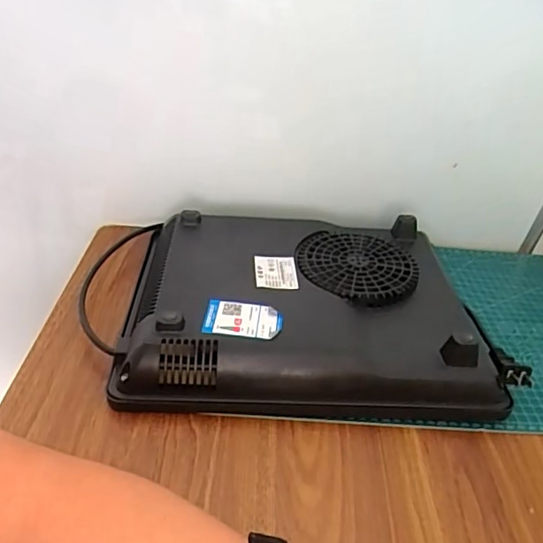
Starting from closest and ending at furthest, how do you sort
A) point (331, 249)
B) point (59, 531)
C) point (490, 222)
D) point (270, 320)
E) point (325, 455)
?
1. point (59, 531)
2. point (325, 455)
3. point (270, 320)
4. point (331, 249)
5. point (490, 222)

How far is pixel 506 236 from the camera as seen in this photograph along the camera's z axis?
726mm

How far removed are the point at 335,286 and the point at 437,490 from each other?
19.9 cm

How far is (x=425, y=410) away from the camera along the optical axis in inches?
17.88

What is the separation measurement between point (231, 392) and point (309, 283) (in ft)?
0.434

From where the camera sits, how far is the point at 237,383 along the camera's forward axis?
0.455m

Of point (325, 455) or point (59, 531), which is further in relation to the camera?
point (325, 455)

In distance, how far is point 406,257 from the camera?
0.565 meters

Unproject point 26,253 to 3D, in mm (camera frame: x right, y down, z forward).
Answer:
(-336, -25, 729)

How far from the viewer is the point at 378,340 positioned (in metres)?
0.477

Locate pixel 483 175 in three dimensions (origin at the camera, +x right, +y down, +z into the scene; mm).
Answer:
(271, -123, 680)

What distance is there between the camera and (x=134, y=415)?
435mm

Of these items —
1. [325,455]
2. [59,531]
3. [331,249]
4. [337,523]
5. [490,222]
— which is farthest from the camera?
[490,222]

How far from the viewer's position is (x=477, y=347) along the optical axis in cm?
44.8

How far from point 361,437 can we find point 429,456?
0.056 meters

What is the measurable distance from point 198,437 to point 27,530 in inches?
6.38

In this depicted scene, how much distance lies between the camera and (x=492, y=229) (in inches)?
28.62

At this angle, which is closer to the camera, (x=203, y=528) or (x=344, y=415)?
(x=203, y=528)

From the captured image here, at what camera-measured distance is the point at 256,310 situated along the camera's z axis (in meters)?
0.474

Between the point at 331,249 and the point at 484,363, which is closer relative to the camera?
the point at 484,363

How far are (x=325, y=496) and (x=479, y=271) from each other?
0.394m

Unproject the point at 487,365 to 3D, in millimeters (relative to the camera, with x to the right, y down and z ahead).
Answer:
(184, 80, 451)

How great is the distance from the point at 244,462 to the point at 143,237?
0.320m
